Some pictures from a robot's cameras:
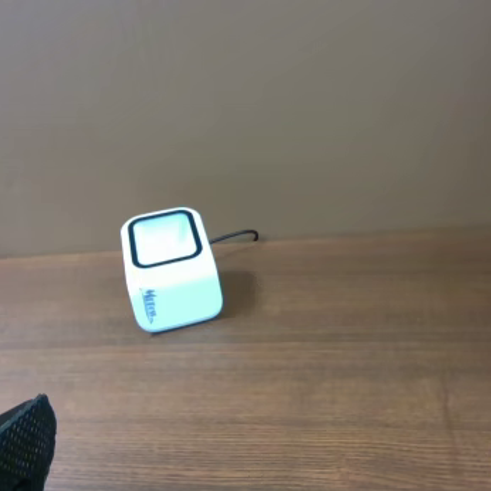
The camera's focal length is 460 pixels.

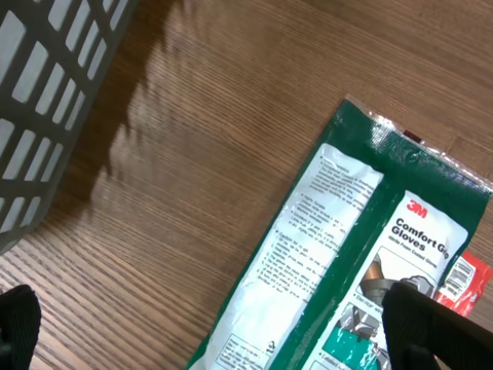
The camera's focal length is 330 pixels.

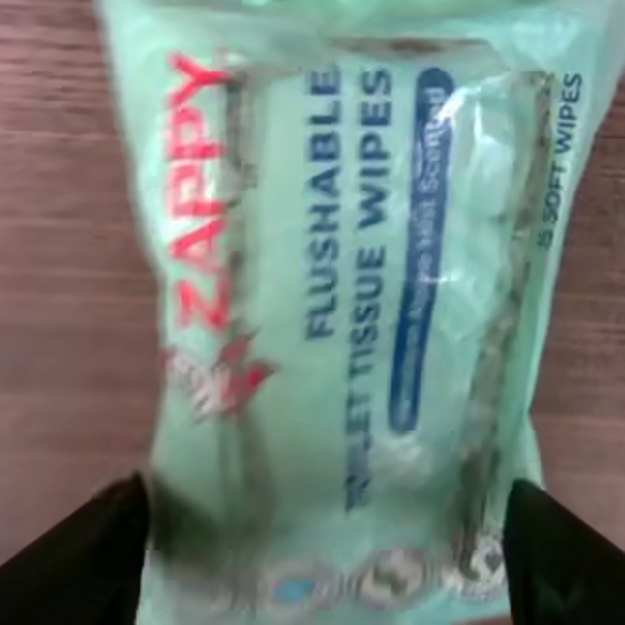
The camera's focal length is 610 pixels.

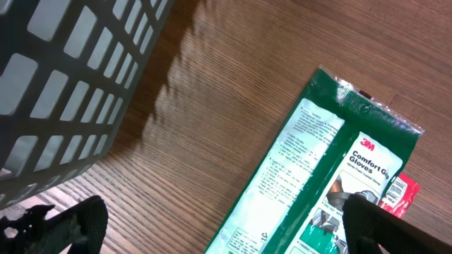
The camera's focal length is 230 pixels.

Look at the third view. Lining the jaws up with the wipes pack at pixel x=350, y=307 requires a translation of 0.1 in right and 1.4 in up.
